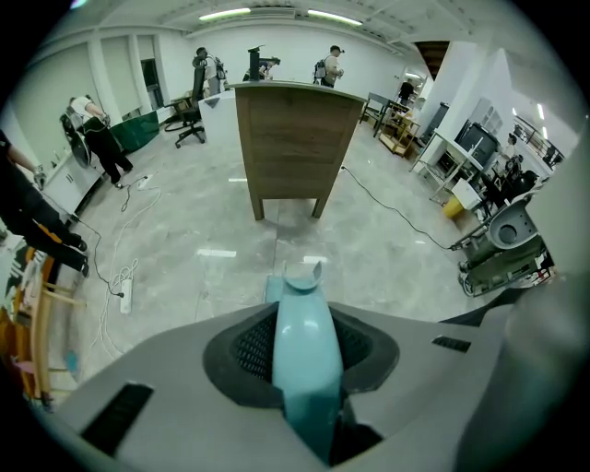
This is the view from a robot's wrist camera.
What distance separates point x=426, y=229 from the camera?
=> Close to 1117 mm.
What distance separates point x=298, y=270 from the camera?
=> Close to 783 mm.
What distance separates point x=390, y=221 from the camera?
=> Close to 1079 mm.
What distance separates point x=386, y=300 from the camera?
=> Close to 738 mm.
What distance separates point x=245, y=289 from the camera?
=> Close to 693 mm.
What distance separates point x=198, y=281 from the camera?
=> Close to 672 mm.
